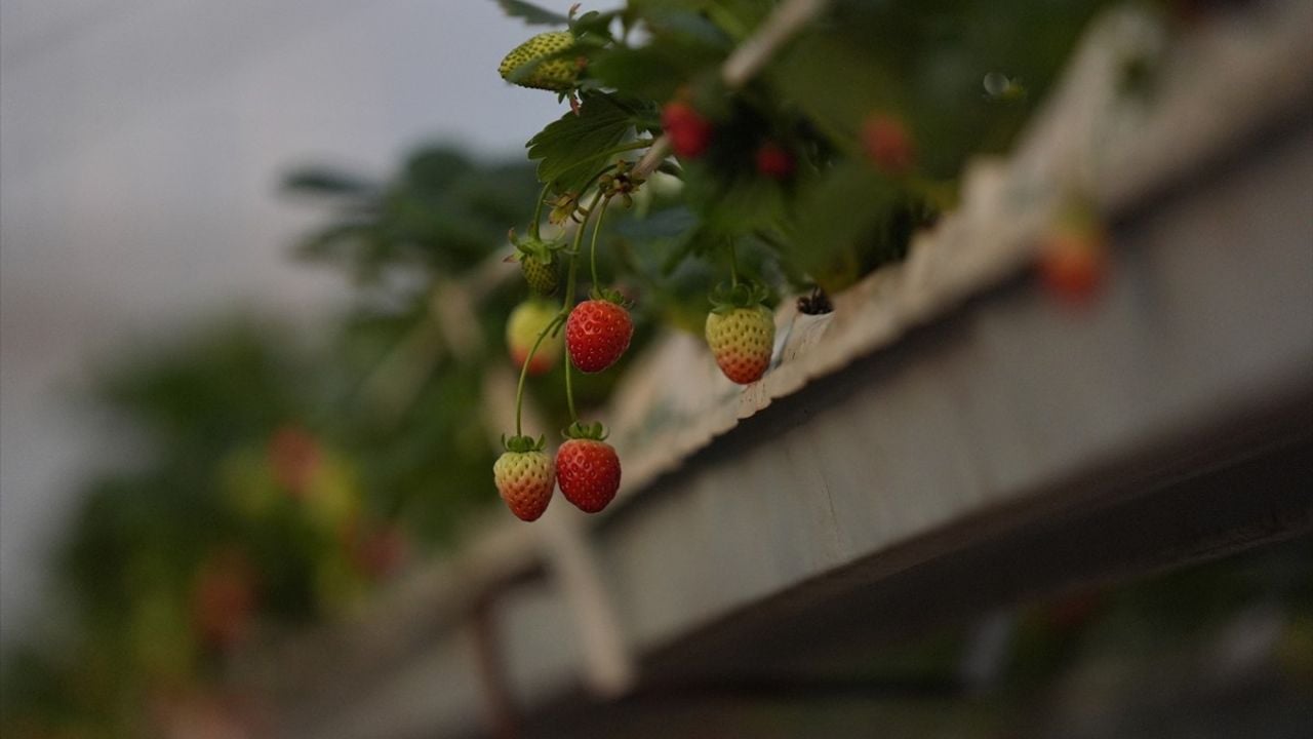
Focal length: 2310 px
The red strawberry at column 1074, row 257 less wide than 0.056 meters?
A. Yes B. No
A
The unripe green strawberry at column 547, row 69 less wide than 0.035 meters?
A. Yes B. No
A
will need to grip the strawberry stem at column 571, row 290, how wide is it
0.002 meters
